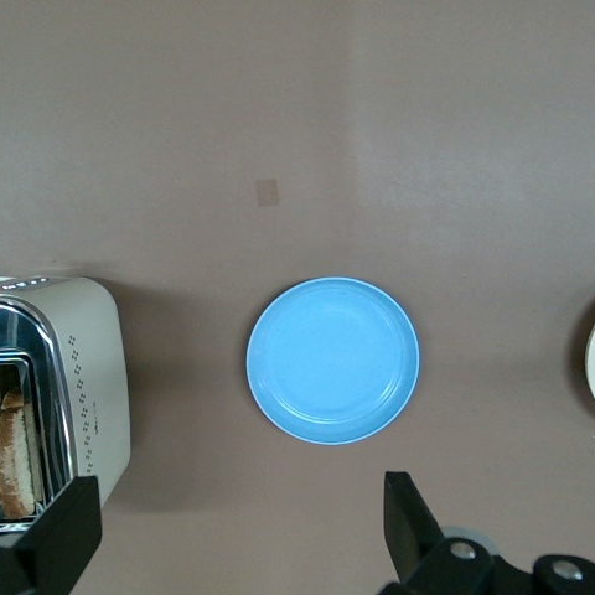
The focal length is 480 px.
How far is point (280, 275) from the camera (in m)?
0.556
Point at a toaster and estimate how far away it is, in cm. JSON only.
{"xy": [41, 335], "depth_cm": 37.8}
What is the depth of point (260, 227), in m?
0.547
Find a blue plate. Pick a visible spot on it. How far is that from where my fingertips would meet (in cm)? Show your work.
Where the fingertips would meet: at (245, 484), depth ≈ 16.4 cm
Blue plate: at (334, 356), depth ≈ 56.6 cm
Ahead = object depth - fingertip depth = 56.6 - 16.4 = 40.2 cm
Right of the fingertips ≈ 7.9 cm
Down from the fingertips ≈ 0.1 cm
Straight-line distance = √(ahead² + right² + down²) = √(40.2² + 7.9² + 0.1²) = 41.0 cm
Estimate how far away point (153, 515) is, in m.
0.599
